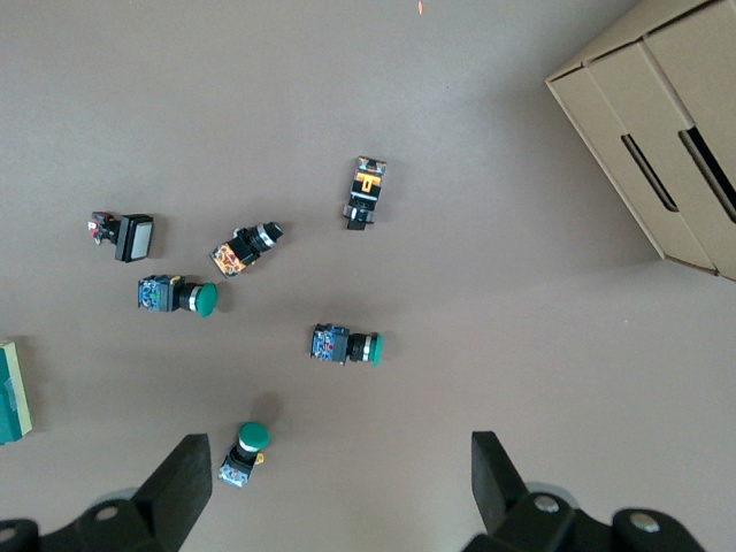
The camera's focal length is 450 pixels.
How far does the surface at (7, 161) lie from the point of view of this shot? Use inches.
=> 18.9 in
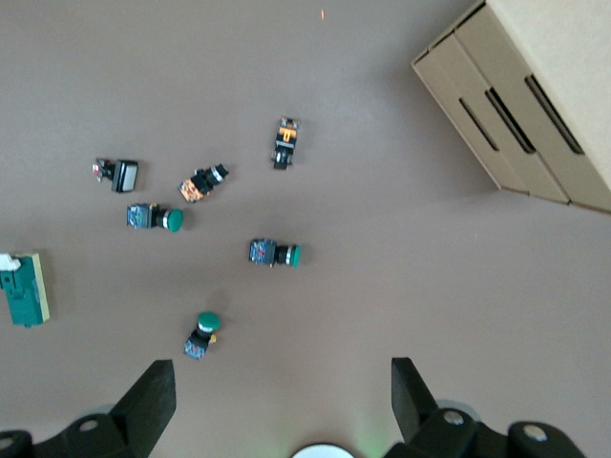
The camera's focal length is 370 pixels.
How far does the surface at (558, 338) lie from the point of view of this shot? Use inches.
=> 25.2 in
